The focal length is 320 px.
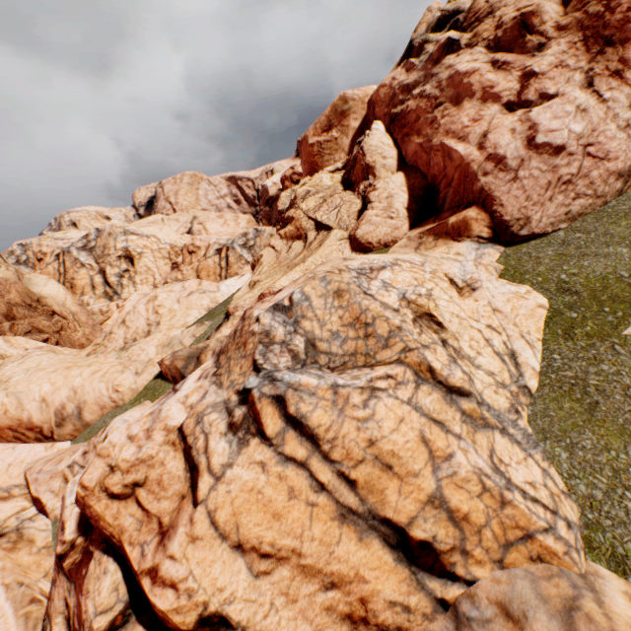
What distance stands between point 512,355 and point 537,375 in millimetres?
438

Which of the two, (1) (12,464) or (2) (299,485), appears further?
(1) (12,464)

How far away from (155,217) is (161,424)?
244 feet

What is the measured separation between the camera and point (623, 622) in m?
2.76

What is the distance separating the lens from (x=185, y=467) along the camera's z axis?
3.89 metres

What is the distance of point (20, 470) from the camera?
7.92m

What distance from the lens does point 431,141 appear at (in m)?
8.24

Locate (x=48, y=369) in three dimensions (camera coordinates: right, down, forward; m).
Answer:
(-7.89, 1.59, 9.33)

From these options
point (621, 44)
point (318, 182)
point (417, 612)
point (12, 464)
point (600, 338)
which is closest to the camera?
point (417, 612)

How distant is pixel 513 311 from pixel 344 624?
493 centimetres

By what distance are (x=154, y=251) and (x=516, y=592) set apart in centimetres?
4712

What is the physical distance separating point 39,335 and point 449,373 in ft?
79.6

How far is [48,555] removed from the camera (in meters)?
6.29

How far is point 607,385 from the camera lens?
13.9 ft

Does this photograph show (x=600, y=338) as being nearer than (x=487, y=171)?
Yes

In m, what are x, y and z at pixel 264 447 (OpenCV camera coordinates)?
(-0.58, 1.52, 3.63)

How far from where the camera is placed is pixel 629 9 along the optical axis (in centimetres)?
599

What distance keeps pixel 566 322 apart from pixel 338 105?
11.5 metres

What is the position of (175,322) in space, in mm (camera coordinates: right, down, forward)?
(-5082, 269, 11492)

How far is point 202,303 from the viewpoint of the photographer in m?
12.5

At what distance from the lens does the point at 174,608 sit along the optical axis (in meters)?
3.35

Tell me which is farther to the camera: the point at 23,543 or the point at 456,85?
the point at 456,85

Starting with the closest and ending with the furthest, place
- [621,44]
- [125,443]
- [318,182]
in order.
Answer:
[125,443] < [621,44] < [318,182]
